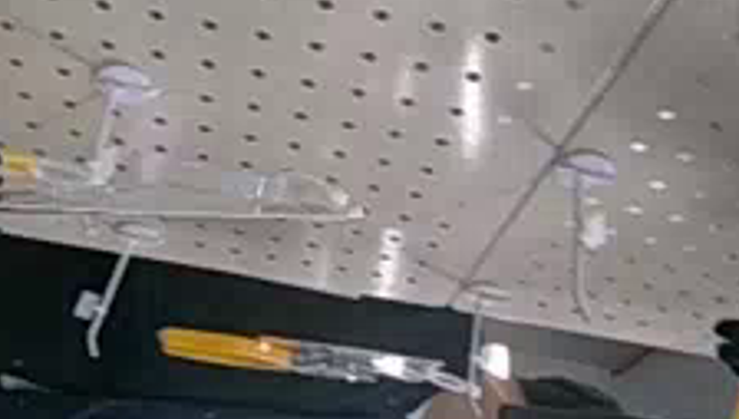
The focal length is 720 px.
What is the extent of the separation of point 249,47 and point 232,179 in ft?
0.41

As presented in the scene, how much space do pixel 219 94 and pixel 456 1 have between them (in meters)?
0.15

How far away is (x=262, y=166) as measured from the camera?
0.47 metres

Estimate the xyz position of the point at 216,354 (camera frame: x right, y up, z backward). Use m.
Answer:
(-0.112, -0.105, -0.508)

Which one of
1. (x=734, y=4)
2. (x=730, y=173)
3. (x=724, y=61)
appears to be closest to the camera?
(x=734, y=4)

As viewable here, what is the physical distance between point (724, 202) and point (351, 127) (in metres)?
0.24

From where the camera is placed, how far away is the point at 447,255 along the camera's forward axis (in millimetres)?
552

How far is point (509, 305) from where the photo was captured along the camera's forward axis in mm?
609

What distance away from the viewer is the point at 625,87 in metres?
0.40

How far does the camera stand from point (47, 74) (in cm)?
41.4

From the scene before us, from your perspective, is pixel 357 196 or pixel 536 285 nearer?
pixel 357 196

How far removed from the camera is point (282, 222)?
53.1cm

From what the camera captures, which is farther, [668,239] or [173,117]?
[668,239]

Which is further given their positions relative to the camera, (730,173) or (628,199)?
(628,199)

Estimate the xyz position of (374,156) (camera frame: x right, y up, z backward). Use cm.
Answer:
(0.2, 3.4, -45.9)

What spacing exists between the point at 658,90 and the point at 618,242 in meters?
0.15

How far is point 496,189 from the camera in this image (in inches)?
18.89

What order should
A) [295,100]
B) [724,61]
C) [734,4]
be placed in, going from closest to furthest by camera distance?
[734,4] → [724,61] → [295,100]

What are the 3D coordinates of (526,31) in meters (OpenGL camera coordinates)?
(0.077, 0.090, -0.369)

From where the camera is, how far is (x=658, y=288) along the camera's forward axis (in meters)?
0.56

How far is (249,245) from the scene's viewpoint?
55.9 cm

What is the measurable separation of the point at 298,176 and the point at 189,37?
0.418 ft

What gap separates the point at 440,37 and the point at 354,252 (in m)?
0.23
